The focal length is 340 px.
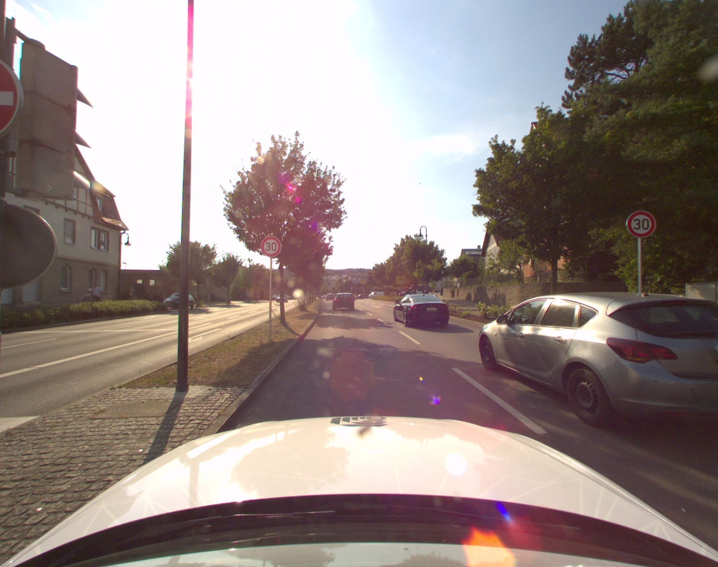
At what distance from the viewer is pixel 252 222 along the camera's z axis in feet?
41.1

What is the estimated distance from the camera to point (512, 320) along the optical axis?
18.1 ft

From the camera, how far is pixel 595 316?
3.92 meters

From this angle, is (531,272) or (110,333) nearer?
(110,333)

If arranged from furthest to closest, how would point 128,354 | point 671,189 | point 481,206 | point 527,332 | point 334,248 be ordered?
point 334,248, point 481,206, point 671,189, point 128,354, point 527,332

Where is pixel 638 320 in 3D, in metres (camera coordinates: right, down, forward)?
(2.81, 0.37, 3.46)

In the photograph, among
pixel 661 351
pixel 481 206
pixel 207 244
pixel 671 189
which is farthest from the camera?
pixel 207 244

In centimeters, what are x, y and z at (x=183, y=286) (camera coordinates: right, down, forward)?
(-240, 5, 458)

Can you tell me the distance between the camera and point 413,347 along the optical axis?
9.04m

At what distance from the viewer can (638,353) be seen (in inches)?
129

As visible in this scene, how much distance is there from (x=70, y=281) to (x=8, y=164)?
25572 mm

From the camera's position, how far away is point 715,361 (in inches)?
118

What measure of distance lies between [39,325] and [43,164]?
17.9 metres

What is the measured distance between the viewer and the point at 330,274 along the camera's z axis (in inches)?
2353

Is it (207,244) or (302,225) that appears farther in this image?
(207,244)

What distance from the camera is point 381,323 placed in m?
16.5

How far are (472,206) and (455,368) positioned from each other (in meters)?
7.65

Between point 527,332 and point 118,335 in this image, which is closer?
point 527,332

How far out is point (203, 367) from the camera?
249 inches

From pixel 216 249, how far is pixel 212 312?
486 inches

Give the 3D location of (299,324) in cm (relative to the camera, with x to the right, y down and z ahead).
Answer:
(-251, 171, 1423)

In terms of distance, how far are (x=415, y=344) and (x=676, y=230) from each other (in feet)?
29.9

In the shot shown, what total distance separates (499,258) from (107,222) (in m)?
31.7
